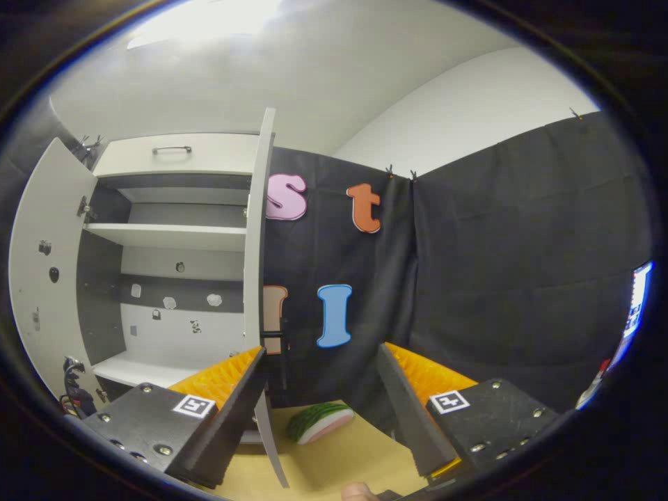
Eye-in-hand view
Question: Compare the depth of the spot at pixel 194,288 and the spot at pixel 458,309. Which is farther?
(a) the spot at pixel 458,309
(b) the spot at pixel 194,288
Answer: a

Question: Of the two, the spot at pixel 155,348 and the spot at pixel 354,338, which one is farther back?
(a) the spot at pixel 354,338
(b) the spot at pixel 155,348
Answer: a

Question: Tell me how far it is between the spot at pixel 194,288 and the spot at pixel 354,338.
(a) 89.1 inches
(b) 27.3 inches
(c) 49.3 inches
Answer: b

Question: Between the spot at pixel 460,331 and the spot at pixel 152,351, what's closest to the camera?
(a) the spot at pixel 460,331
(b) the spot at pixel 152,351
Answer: b

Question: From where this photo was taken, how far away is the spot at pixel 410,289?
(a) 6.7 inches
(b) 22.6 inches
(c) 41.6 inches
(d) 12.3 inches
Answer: c

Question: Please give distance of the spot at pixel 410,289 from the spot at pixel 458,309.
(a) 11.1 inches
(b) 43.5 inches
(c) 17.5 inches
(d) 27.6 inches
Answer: a

